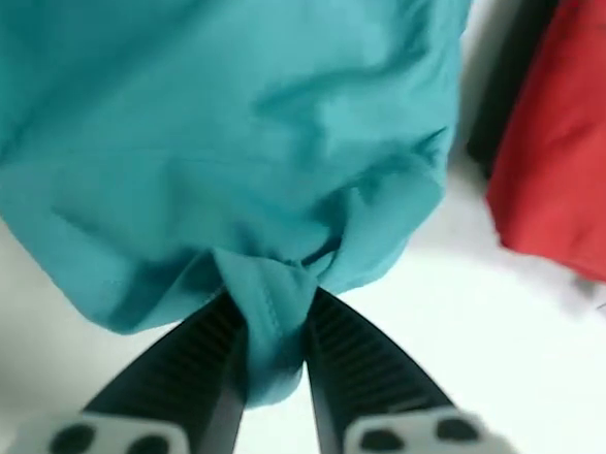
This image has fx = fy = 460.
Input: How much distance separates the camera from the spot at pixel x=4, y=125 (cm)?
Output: 17.3
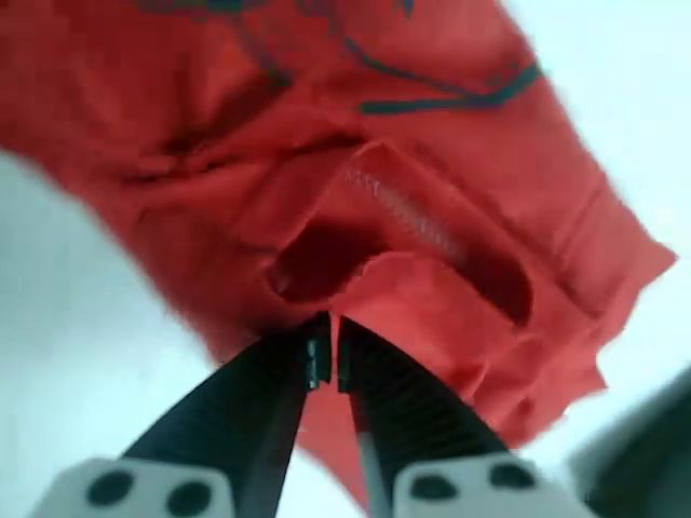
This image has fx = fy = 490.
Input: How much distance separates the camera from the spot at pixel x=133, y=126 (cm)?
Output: 13.2
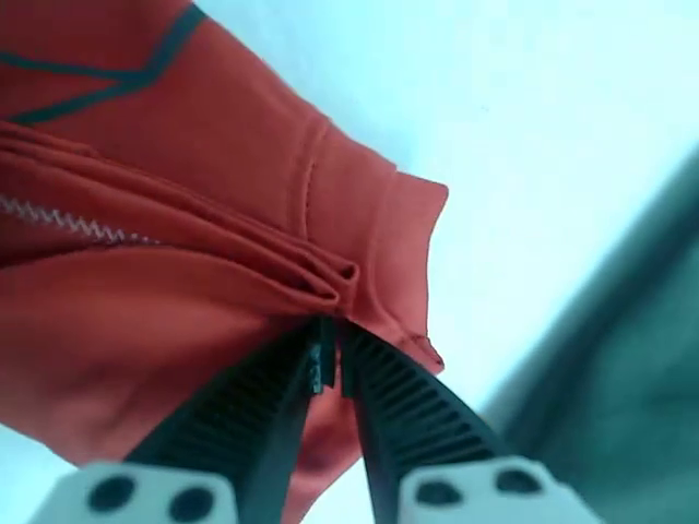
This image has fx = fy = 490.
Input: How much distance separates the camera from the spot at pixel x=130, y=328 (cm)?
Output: 12.1
